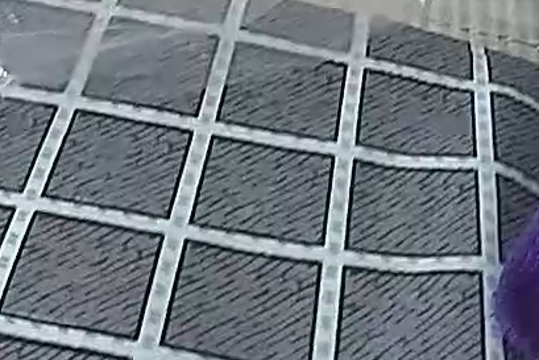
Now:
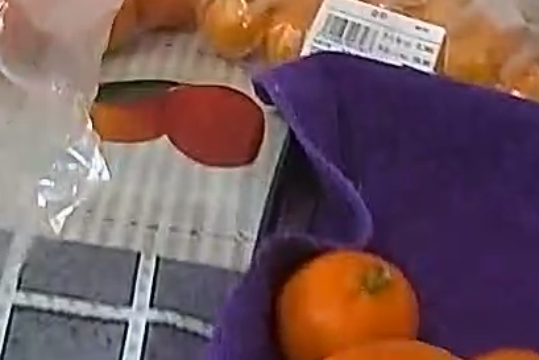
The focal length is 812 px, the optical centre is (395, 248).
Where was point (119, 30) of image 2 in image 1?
out of view
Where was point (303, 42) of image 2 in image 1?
out of view
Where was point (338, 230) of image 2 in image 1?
out of view
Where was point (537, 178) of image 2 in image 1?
out of view
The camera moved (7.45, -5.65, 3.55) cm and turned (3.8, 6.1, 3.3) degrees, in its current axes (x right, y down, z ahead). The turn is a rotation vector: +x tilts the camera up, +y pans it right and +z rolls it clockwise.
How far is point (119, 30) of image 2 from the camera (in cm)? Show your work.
Match in image 1: out of view, so can't triangulate
Depth ~ 33.4 cm
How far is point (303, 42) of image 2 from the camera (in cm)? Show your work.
Match in image 1: out of view, so can't triangulate
Depth ~ 34.3 cm
